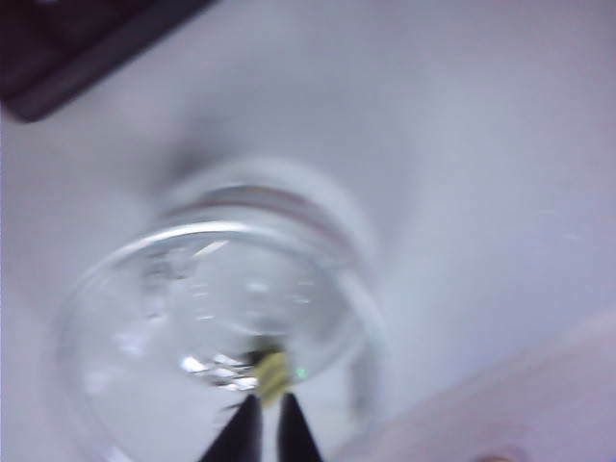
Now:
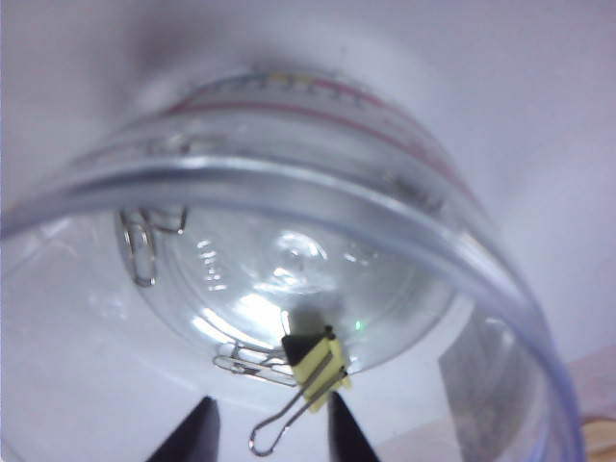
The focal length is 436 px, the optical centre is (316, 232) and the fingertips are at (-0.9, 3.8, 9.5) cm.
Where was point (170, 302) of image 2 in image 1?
[172, 337]
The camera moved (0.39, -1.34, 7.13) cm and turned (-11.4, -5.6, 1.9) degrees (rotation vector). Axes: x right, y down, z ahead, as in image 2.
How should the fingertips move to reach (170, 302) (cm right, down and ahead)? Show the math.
Match in image 1: (172, 337)
Lens distortion: small
Corrected for the turn = (172, 337) rotated by (11.4, 5.6, -1.9) degrees = (223, 250)
Shift in x = 223 - 170 = 53 px
Pixels from centre = 223 - 316 = -93 px
Depth = (focal length * move right - pixels from centre * move ahead) / shift = (436 * 0.39 - (-93) * 7.13) / 53 = (170.04 - (-663.09)) / 53 = 833.13 / 53 = 15.7 cm
Right of the camera = (x - centre x) * depth / focal length = (170 - 316) * 15.7 / 436 = -5.3 cm
Down from the camera = (y - centre y) * depth / focal length = (302 - 232) * 15.7 / 436 = 2.5 cm
From the fingertips = (right, down, depth) - fingertips = (-5.3, 2.5, 15.7) - (-0.9, 3.8, 9.5) = (-4.4, -1.3, 6.2) cm
Between the fingers? no
